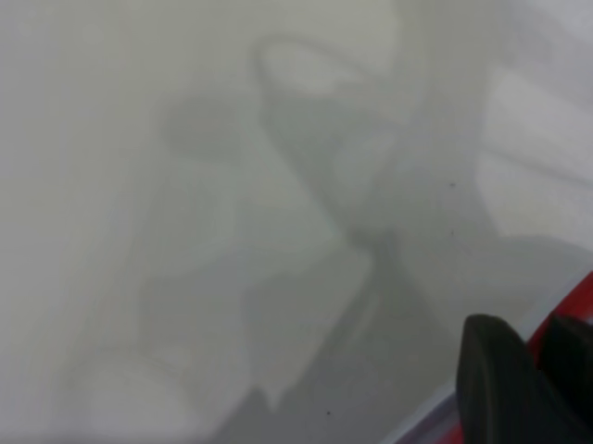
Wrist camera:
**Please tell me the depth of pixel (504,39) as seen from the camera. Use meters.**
0.389

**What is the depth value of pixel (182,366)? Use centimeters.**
22.7

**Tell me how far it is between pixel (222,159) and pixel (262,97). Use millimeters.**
46

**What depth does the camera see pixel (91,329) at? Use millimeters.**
222

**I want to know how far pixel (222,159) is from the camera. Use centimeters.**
27.4

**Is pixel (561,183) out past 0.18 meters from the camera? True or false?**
true

